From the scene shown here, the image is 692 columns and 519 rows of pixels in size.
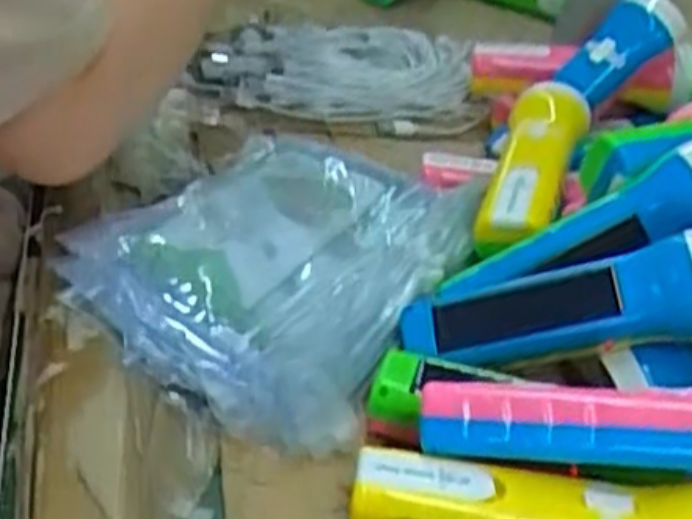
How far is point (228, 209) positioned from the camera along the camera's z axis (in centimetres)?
64.2

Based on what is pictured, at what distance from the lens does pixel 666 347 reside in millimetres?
550

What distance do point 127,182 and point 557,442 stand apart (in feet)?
1.298

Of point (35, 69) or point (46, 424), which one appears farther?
point (35, 69)

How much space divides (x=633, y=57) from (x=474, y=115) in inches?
5.72

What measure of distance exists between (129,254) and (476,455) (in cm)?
23.0

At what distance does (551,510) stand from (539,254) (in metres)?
0.177

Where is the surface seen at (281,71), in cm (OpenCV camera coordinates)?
(-5.1, -14.8, 85.5)

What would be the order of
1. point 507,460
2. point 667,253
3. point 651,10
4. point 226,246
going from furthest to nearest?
point 651,10 > point 226,246 > point 667,253 > point 507,460

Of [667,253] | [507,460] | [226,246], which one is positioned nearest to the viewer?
[507,460]

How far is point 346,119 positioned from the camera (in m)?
0.875

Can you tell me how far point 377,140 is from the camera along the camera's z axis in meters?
0.849

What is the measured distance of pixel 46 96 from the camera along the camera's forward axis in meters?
0.549

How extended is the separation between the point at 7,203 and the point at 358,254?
0.231 metres

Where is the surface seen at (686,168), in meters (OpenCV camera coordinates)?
(0.178, -0.048, 0.585)

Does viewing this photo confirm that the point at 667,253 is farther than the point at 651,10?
No

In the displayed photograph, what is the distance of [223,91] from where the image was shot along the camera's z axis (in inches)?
33.58

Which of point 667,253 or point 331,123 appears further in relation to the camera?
point 331,123

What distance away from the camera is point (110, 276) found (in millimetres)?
576

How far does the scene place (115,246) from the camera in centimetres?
59.2

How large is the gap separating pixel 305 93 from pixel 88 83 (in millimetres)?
320

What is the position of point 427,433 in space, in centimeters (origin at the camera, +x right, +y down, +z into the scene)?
(3.5, 7.6, 47.4)

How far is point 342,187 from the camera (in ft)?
2.351
